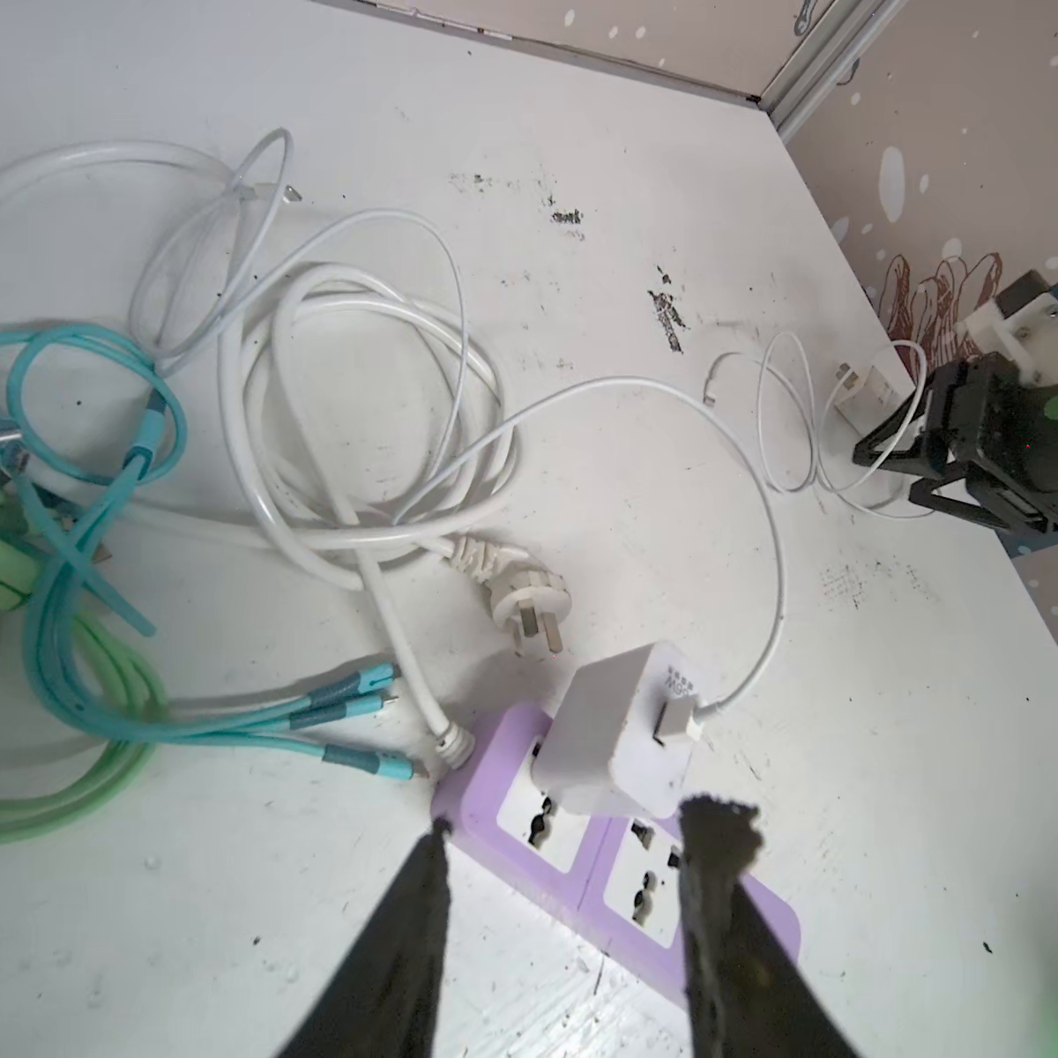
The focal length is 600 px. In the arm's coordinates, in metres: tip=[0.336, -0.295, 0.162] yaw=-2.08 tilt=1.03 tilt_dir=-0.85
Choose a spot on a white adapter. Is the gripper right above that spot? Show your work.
White adapter: pixel (607, 769)
Where the gripper would land: (352, 852)
Error right in the picture ≈ 0.055 m
Error up in the picture ≈ 0.021 m
Picture right, in the arm's axes = (cos(yaw), sin(yaw)) = (cos(-2.08), sin(-2.08)) = (-0.487, -0.873)
Picture up, in the arm's axes = (-sin(yaw), cos(yaw)) = (0.873, -0.487)
Move = error right × picture right + error up × picture up = 0.055 × (-0.487, -0.873) + 0.021 × (0.873, -0.487) = (-0.008, -0.058) m
New position = tip + move = (0.336, -0.295) + (-0.008, -0.058) = (0.328, -0.353) m
Length of the move = √((-0.008)² + (-0.058)²) = 0.059 m
Lined up (within 0.02 m)? 0.059 ≥ 0.02, so no
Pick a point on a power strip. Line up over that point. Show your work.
Power strip: pixel (591, 865)
Where the gripper would land: (352, 852)
Error right in the picture ≈ 0.079 m
Error up in the picture ≈ -0.004 m
Picture right, in the arm's axes = (cos(yaw), sin(yaw)) = (cos(-2.08), sin(-2.08)) = (-0.487, -0.873)
Picture up, in the arm's axes = (-sin(yaw), cos(yaw)) = (0.873, -0.487)
Move = error right × picture right + error up × picture up = 0.079 × (-0.487, -0.873) + (-0.004) × (0.873, -0.487) = (-0.042, -0.067) m
New position = tip + move = (0.336, -0.295) + (-0.042, -0.067) = (0.294, -0.362) m
Length of the move = √((-0.042)² + (-0.067)²) = 0.079 m
Lined up before moving (within 0.02 m)? 0.079 ≥ 0.02, so no
